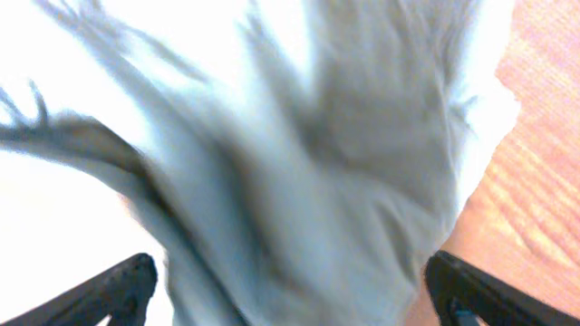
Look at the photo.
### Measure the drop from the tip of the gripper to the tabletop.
140 mm.

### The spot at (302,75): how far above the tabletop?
0 mm.

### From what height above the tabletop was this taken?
233 mm.

